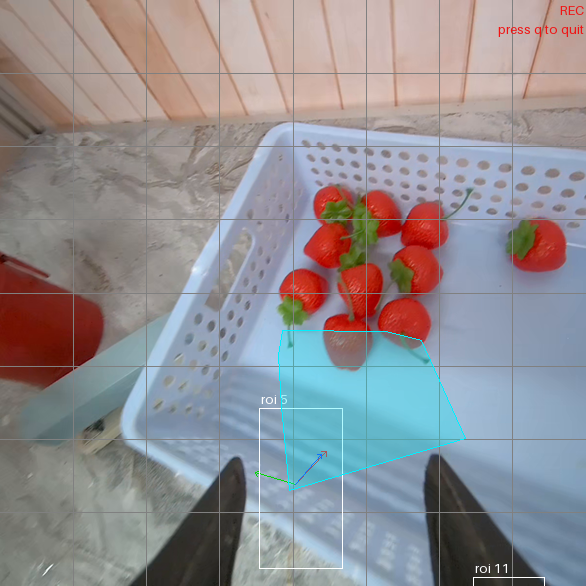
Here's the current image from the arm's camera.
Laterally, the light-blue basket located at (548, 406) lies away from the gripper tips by 0.148 m right.
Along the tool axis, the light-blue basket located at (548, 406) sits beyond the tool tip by 0.111 m.
